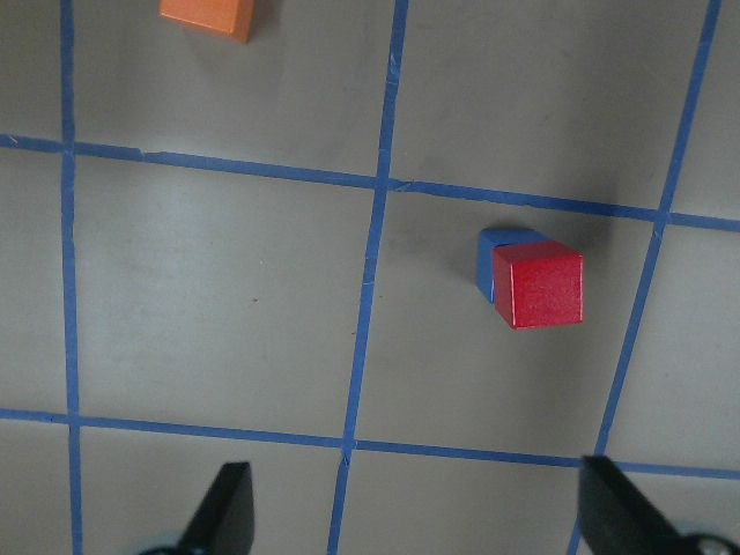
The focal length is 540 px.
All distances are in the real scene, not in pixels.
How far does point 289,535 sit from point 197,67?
1.398 feet

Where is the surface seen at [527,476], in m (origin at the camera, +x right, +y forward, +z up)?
(0.148, 0.511, -0.190)

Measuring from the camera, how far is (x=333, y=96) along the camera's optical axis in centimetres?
41.4

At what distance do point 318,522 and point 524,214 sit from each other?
0.344 m

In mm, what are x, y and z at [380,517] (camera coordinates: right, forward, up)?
(8, 517, -231)

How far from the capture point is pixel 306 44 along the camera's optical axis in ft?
1.323

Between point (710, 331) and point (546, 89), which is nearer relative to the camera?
point (546, 89)

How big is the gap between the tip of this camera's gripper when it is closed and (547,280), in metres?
0.231

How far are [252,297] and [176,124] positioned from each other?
15.0 centimetres

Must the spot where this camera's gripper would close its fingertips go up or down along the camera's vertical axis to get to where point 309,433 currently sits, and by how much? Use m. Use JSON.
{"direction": "down", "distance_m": 0.084}

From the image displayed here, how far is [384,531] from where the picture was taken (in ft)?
1.710

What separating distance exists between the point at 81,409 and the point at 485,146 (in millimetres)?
415

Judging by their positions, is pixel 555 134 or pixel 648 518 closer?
pixel 648 518

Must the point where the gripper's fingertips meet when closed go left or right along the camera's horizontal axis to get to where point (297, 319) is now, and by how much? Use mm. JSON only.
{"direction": "left", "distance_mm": 76}

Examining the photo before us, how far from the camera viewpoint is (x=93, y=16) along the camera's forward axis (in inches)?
15.46

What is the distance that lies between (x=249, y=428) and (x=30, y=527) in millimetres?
236

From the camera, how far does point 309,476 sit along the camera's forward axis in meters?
0.502

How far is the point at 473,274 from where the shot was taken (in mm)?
456

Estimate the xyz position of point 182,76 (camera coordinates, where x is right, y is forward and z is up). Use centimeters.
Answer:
(-14.4, 40.6, 15.2)

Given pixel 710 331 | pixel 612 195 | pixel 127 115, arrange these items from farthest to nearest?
pixel 710 331 > pixel 612 195 > pixel 127 115

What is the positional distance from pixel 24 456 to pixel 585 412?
513 millimetres

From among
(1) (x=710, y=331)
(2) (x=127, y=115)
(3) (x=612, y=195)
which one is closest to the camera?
(2) (x=127, y=115)

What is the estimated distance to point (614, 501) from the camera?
123 mm

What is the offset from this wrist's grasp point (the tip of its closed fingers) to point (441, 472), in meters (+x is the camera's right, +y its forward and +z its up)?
(0.053, 0.346, -0.126)

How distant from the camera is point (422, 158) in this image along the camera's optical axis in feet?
1.408

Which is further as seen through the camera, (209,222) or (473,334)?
(473,334)

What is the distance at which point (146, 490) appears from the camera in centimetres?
50.0
